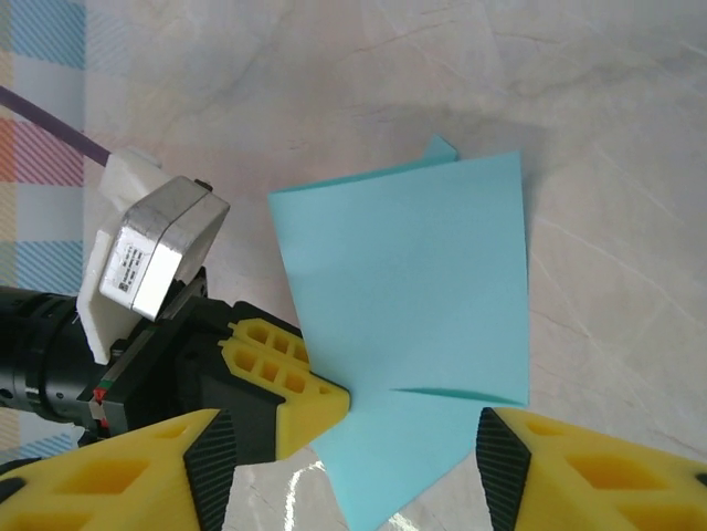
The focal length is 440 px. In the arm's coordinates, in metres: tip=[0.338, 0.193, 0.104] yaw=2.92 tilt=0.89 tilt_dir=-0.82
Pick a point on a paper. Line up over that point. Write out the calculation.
Paper: pixel (405, 260)
Where the gripper would land: (537, 359)
Offset right in the image ≈ -0.045 m
Offset up in the image ≈ 0.037 m
Image right, in the arm's axes = (cos(yaw), sin(yaw)) = (cos(2.92), sin(2.92)) = (-0.976, 0.220)
Image up, in the arm's axes = (-sin(yaw), cos(yaw)) = (-0.220, -0.976)
Move = offset right * image right + offset up * image up = -0.045 * (-0.976, 0.220) + 0.037 * (-0.220, -0.976) = (0.036, -0.046) m
Goal = tip + move = (0.338, 0.193) + (0.036, -0.046) = (0.374, 0.147) m
Length of the move = sqrt(0.036^2 + (-0.046)^2) = 0.058 m
Lined up already (within 0.02 m)? 0.058 >= 0.02, so no
